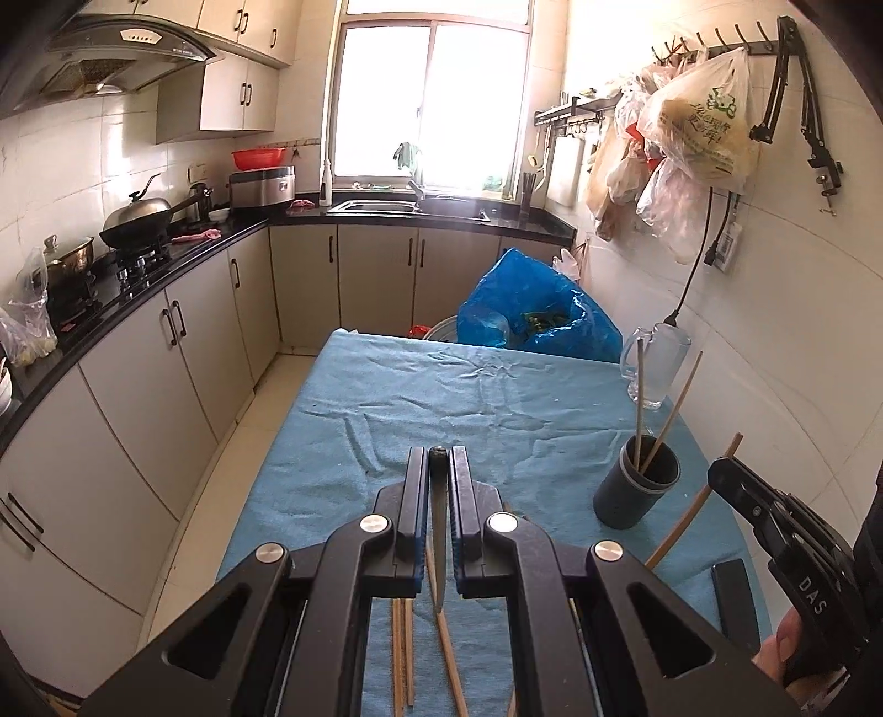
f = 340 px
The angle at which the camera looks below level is 34 deg.
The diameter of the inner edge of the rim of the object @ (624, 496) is 0.071 m.
